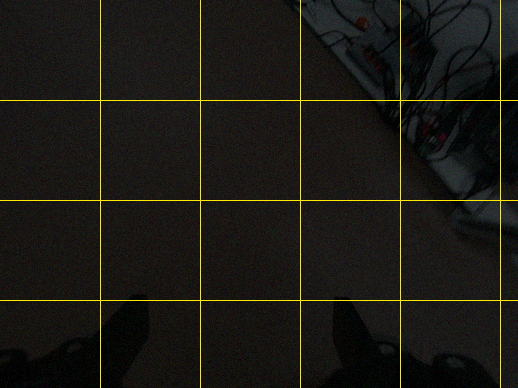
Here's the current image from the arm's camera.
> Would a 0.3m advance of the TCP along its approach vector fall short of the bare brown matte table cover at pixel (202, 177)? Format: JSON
{"value": true}
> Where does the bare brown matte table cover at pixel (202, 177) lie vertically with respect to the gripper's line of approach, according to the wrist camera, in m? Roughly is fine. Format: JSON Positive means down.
{"down_m": -0.06}
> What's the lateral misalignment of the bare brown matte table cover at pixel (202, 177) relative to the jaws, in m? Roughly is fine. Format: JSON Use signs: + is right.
{"right_m": -0.09}
